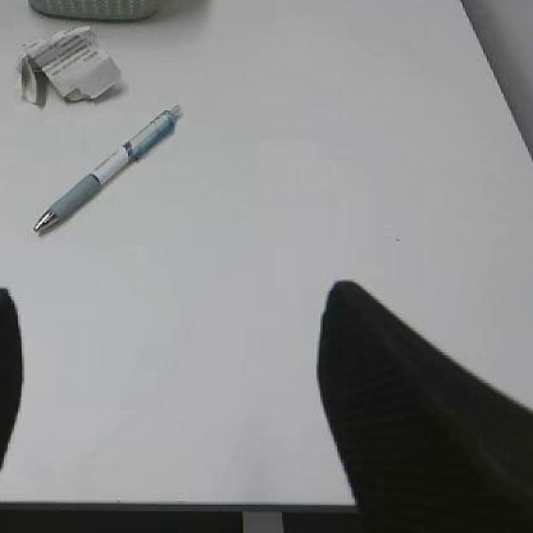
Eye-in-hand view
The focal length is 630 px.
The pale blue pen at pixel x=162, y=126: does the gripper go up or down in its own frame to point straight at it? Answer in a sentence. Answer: In the tool frame, the vertical direction toward the pale blue pen at pixel x=162, y=126 is down.
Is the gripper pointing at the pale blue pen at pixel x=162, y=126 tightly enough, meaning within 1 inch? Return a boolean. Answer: false
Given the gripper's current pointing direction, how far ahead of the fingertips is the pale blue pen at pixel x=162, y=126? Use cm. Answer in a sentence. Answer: The remaining forward travel before the fingers are even with the pale blue pen at pixel x=162, y=126 is 33.3 centimeters.
